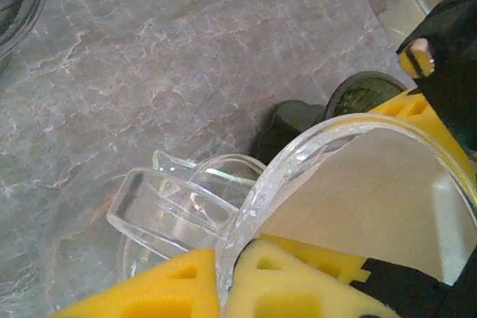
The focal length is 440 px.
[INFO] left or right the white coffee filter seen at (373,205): Right.
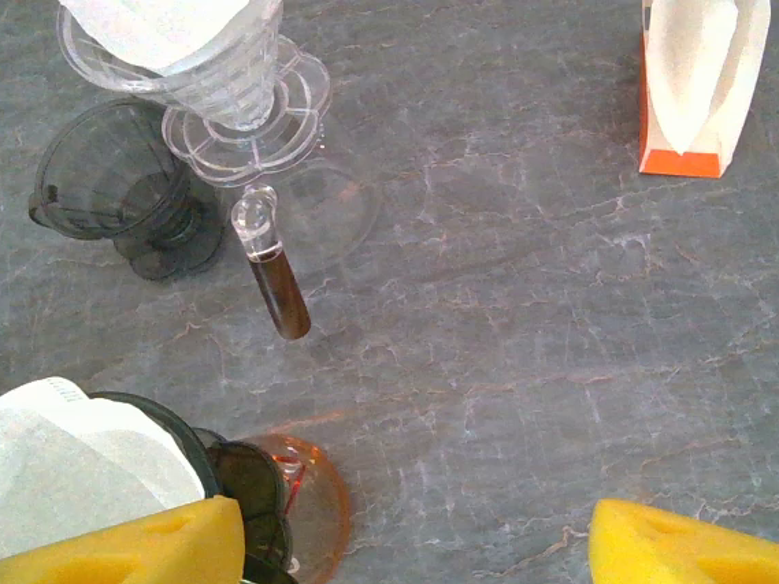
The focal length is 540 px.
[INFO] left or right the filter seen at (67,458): Left.
